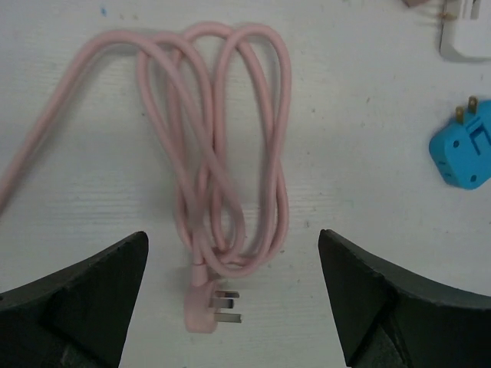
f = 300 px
Q: Hey, the gripper's getting a bit close to the white adapter — which way should it scoot sideways to line up?
A: right
Q: To withdraw sideways from the blue plug, should the gripper move to the left or to the right?
A: left
Q: I need the image direction: is the white adapter up or down from the blue plug in this shot?
A: up
